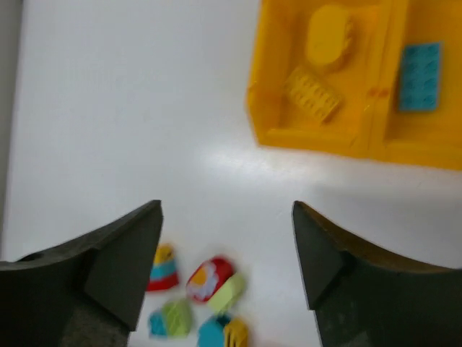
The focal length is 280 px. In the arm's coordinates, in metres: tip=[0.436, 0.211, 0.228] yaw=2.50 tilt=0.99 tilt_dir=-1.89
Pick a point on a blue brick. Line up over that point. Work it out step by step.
Blue brick: at (419, 76)
Where the gripper would land: (312, 195)
Gap right in the image: about 0.111 m
Gap up in the image: about 0.120 m
Image right, in the arm's axes = (cos(yaw), sin(yaw)) = (cos(2.50), sin(2.50)) = (-0.801, 0.598)
Image up, in the arm's axes = (-sin(yaw), cos(yaw)) = (-0.598, -0.801)
Move = gap right * image right + gap up * image up = 0.111 * (-0.801, 0.598) + 0.120 * (-0.598, -0.801) = (-0.161, -0.030) m
New position = tip + move = (0.436, 0.211) + (-0.161, -0.030) = (0.275, 0.181) m
Distance to move = sqrt((-0.161)^2 + (-0.030)^2) = 0.164 m
Lined up before the move (within 0.02 m)? 0.164 >= 0.02, so no
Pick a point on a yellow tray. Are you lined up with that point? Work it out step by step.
Yellow tray: at (317, 138)
Where the gripper would land: (312, 195)
Gap right in the image: about 0.016 m
Gap up in the image: about 0.061 m
Image right, in the arm's axes = (cos(yaw), sin(yaw)) = (cos(2.50), sin(2.50)) = (-0.801, 0.598)
Image up, in the arm's axes = (-sin(yaw), cos(yaw)) = (-0.598, -0.801)
Move = gap right * image right + gap up * image up = 0.016 * (-0.801, 0.598) + 0.061 * (-0.598, -0.801) = (-0.049, -0.039) m
New position = tip + move = (0.436, 0.211) + (-0.049, -0.039) = (0.387, 0.172) m
Distance to move = sqrt((-0.049)^2 + (-0.039)^2) = 0.063 m
Lined up (within 0.02 m)? 0.063 >= 0.02, so no
